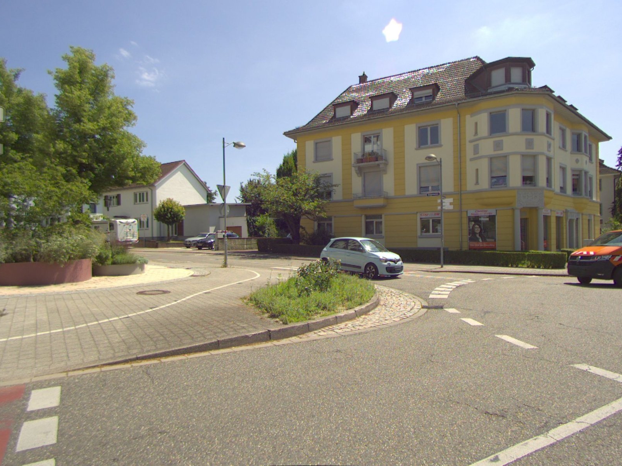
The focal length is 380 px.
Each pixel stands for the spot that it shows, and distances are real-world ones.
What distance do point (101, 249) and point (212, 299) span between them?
260 inches

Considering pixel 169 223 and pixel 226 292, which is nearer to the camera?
pixel 226 292

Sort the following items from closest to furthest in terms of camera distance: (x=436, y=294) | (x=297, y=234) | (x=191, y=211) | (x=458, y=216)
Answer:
(x=436, y=294) < (x=458, y=216) < (x=297, y=234) < (x=191, y=211)

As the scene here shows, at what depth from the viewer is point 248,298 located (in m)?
7.94

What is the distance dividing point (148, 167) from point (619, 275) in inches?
1036

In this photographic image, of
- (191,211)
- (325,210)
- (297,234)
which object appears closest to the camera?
(297,234)

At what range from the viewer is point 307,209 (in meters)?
28.1

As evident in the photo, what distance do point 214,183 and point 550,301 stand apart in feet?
44.6

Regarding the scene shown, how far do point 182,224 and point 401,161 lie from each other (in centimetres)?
2608

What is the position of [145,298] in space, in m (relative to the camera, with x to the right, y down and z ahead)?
(-3.45, 1.32, 7.96)

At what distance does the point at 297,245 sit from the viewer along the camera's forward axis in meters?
28.1

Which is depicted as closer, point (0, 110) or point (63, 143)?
point (0, 110)

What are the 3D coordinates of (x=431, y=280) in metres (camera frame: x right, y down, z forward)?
(4.21, 1.60, 13.36)

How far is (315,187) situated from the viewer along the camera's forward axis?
2978 cm

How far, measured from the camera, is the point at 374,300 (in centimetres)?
877

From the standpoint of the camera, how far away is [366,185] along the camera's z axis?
105 ft

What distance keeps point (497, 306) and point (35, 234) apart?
12.7m

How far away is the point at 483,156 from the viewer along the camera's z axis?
87.4ft

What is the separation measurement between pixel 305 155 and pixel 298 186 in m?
3.45

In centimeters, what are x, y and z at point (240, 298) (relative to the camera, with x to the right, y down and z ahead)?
(-150, 135, 812)

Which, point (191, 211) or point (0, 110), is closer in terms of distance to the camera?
point (0, 110)

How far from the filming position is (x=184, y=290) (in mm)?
9313

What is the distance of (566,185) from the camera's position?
31877mm
